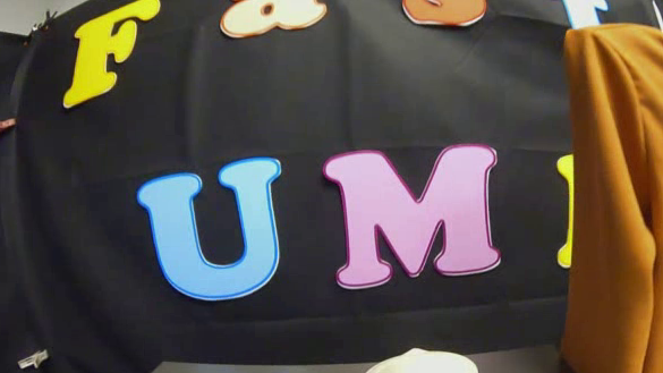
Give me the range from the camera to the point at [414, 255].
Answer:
~73.2 centimeters
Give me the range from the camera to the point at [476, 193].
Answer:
~72.6 centimeters
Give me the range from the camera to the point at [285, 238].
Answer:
~76.0 centimeters
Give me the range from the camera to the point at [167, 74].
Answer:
~78.3 centimeters
